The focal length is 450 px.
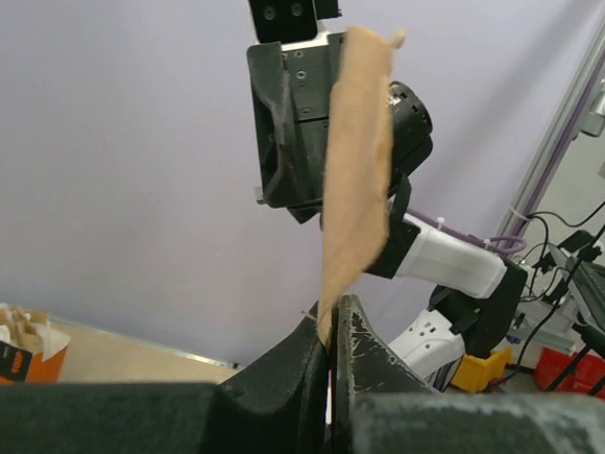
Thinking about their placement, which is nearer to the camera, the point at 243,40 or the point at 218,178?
the point at 243,40

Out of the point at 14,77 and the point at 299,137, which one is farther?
the point at 14,77

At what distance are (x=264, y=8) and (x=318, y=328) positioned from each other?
0.25 metres

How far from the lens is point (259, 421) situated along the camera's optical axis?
0.04m

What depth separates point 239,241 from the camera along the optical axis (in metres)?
0.78

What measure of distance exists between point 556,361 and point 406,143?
8.954 ft

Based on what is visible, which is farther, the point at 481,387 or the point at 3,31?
the point at 481,387

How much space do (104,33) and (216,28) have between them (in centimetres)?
15.9

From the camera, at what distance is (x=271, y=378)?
83 millimetres

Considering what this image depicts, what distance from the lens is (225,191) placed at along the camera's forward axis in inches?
29.69

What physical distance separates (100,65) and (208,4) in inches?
7.21

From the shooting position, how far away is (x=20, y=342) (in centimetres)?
54.3

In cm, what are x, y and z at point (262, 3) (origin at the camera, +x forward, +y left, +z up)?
(29.9, 2.5, 14.6)

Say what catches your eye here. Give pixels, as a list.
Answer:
- coffee filter (353,163)

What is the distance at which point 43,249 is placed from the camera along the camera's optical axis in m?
0.81

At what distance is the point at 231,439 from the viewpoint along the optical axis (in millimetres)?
42

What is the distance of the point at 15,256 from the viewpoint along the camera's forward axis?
81.6cm

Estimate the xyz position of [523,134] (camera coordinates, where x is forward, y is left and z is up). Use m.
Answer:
(0.687, -0.358, 0.151)
